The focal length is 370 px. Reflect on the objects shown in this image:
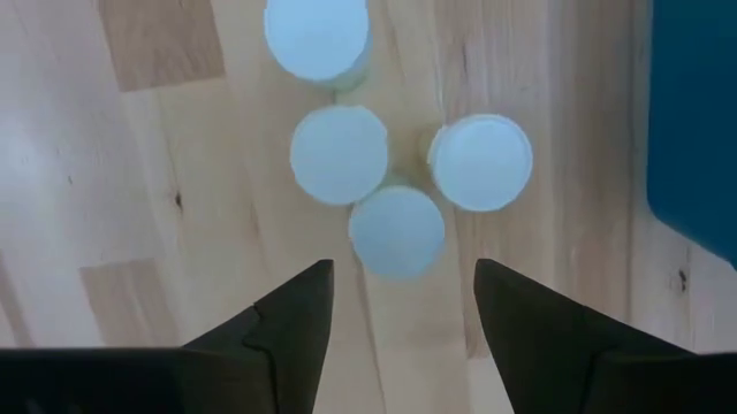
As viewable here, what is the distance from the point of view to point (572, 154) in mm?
160

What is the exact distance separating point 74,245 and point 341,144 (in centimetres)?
15.3

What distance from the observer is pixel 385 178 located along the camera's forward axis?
10.6cm

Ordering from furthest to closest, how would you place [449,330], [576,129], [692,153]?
[449,330] → [576,129] → [692,153]

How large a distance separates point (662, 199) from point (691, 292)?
5.7 centimetres

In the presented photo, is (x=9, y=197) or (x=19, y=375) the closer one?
(x=19, y=375)

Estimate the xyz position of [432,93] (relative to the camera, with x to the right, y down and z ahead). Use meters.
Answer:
(0.025, -0.048, 0.155)

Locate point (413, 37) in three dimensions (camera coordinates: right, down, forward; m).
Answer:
(0.017, -0.069, 0.150)

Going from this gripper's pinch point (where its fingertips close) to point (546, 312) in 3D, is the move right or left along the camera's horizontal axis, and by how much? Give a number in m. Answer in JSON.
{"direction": "right", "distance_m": 0.023}

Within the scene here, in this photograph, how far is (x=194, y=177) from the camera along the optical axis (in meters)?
0.164

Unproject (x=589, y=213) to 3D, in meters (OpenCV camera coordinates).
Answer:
(0.096, 0.002, 0.165)

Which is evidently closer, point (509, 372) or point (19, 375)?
point (19, 375)

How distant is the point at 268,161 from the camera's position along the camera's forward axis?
0.533 ft

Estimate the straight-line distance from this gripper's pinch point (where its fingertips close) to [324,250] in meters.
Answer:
0.070

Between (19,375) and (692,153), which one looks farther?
(692,153)

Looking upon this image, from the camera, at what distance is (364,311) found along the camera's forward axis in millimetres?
177

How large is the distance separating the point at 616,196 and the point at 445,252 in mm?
79

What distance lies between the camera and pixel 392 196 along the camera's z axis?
0.103m

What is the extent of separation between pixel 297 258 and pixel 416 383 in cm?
8.6

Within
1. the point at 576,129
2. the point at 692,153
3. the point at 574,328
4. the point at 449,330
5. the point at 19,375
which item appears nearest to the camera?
the point at 19,375

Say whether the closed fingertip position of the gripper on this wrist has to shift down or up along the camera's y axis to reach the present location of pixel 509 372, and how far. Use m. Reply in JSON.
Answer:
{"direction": "down", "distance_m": 0.019}

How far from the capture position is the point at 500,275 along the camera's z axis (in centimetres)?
9.3

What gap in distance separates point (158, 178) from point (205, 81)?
0.158 feet

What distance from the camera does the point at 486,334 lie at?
98 millimetres

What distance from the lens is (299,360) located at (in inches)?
2.88

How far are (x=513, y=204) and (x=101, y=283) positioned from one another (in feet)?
0.637

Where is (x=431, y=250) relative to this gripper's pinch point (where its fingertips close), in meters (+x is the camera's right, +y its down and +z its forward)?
(0.006, -0.007, -0.004)
